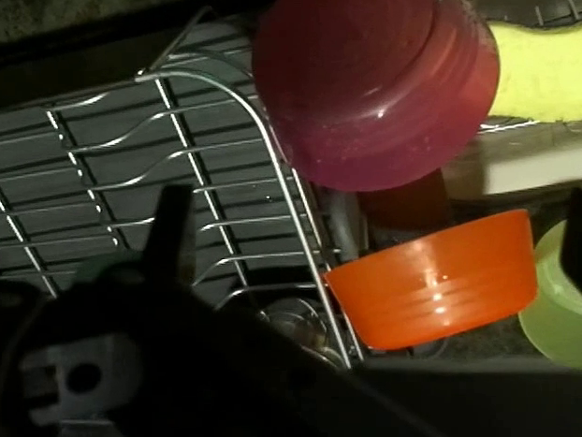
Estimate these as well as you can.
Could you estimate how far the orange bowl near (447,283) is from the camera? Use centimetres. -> 34.3 cm
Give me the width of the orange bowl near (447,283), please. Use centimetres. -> 5.3 cm
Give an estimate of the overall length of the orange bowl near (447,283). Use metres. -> 0.101 m
